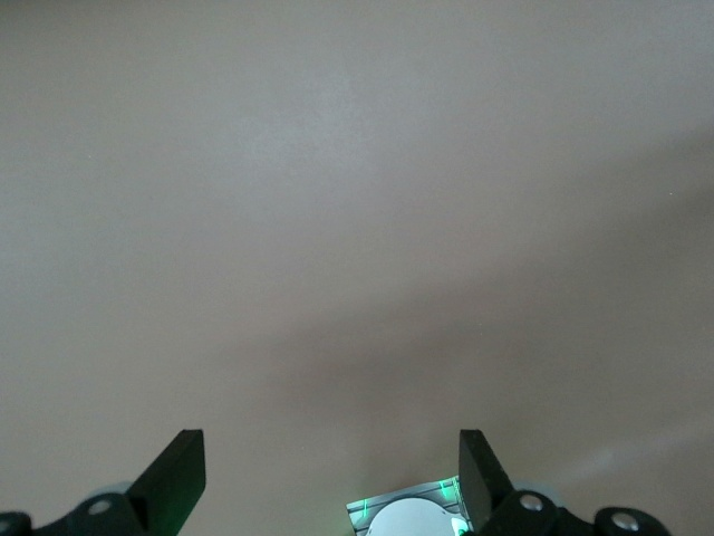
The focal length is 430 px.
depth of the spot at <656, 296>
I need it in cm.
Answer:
approximately 66.3cm
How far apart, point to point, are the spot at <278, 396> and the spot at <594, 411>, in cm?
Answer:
approximately 50.9cm
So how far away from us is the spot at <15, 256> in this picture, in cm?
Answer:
approximately 62.8cm
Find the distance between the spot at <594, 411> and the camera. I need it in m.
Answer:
approximately 0.696m
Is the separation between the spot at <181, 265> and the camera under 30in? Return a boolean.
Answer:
true
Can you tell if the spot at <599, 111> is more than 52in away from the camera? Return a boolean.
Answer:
false
